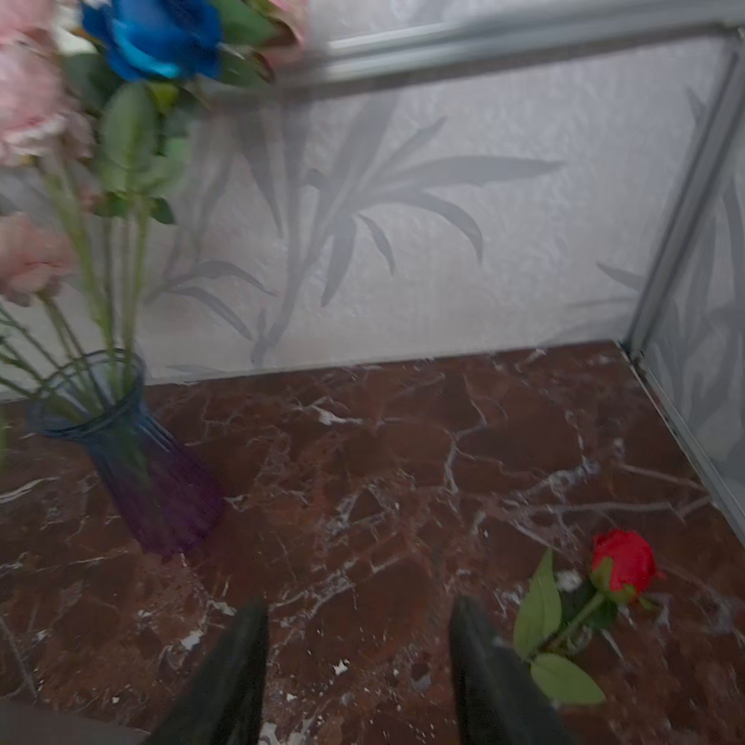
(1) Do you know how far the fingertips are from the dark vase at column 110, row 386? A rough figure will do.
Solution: 15 in
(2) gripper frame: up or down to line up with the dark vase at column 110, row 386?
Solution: down
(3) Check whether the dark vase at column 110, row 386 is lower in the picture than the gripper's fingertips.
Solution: no
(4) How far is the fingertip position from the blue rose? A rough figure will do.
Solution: 11 in
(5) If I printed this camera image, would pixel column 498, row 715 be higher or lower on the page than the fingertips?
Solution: lower
